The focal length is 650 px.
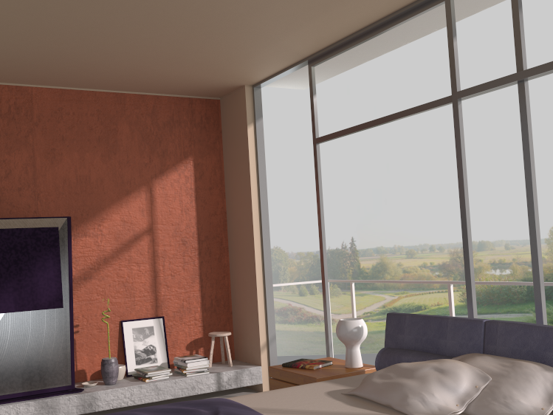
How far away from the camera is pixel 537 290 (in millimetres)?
4026

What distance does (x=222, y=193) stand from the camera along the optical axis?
7201mm

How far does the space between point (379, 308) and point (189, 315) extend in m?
17.0

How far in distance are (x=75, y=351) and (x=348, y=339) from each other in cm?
296

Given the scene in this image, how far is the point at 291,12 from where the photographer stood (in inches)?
190

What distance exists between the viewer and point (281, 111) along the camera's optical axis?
24.0 metres

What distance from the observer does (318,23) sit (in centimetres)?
511

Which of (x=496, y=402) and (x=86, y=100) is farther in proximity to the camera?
(x=86, y=100)

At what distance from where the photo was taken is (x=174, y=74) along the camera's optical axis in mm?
6240

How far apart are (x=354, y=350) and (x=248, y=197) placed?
255 cm

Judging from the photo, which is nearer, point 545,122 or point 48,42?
point 48,42

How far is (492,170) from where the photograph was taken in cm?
2283

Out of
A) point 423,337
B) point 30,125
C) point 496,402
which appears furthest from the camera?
point 30,125

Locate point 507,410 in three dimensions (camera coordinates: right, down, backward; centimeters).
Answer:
(108, 94, -309)

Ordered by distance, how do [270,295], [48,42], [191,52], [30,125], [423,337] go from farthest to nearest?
1. [270,295]
2. [30,125]
3. [191,52]
4. [48,42]
5. [423,337]

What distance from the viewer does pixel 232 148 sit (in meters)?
7.05

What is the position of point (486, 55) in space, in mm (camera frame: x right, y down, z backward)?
(7211, -5248, -23104)

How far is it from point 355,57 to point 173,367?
358 cm

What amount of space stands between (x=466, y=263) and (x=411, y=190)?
1907cm

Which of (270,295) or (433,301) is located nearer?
(270,295)

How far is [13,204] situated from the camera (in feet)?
19.8

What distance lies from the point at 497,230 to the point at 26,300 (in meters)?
19.7

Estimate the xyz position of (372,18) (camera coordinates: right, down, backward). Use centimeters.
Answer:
(73, -145, -510)
